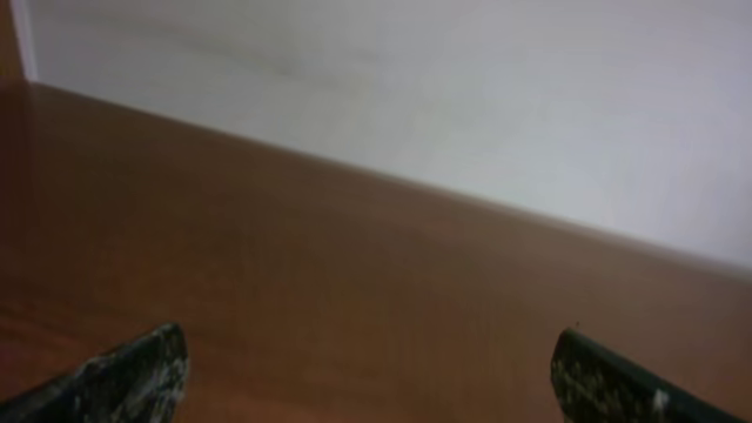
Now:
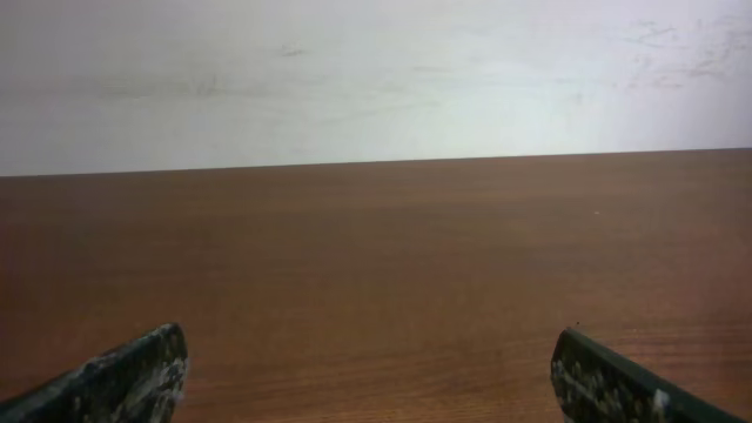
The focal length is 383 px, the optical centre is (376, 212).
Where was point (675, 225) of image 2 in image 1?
[695, 332]
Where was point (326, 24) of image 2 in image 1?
[411, 40]
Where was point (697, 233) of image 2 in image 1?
[717, 347]
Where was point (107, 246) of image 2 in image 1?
[148, 187]
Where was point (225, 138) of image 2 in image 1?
[281, 117]
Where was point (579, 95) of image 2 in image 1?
[631, 177]
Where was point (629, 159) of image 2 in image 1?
[661, 253]
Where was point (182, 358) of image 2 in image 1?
on the gripper
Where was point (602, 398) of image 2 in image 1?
on the gripper
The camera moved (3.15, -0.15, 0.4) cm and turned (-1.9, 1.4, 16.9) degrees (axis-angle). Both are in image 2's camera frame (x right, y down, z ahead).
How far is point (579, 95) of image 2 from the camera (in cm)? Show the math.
Same point in image 1: (631, 177)
Lens distortion: small
Corrected for the turn = (631, 177) rotated by (1.9, -1.4, -16.9) degrees = (597, 94)
Disparity in x = 597 − 579 = 18 px
Pixels from centre = 597 − 376 = 221 px
Depth = (focal length × move right − pixels from centre × move ahead) / disparity = (383 × 3.15 − 221 × 0.4) / 18 = (1206.45 − 88.4) / 18 = 1118.05 / 18 = 62.1 cm
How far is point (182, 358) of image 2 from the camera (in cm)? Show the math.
Same point in image 1: it moves with the camera, so can't triangulate
Depth by eye ≈ 9.3 cm
